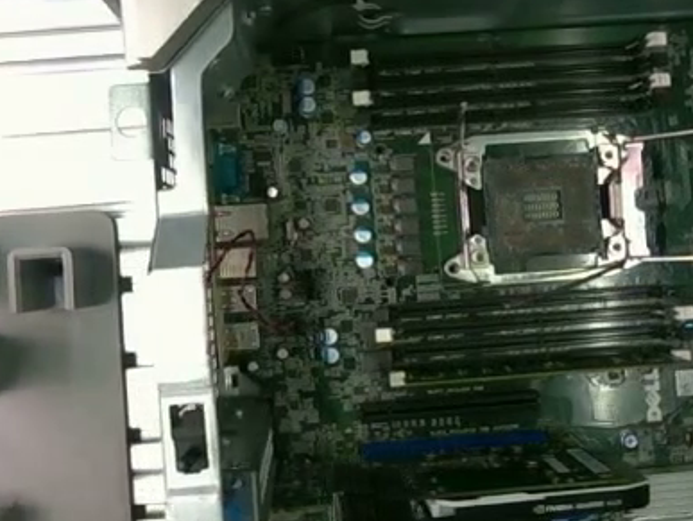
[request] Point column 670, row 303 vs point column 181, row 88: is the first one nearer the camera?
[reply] no
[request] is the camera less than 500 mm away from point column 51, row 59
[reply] yes
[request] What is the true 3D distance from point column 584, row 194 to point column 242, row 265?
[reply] It's about 176 mm.
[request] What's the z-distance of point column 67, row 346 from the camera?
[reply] Close to 366 mm.
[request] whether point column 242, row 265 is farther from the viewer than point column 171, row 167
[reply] yes
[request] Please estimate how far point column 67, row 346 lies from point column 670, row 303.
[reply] Close to 307 mm.
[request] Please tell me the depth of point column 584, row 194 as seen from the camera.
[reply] Its depth is about 362 mm.
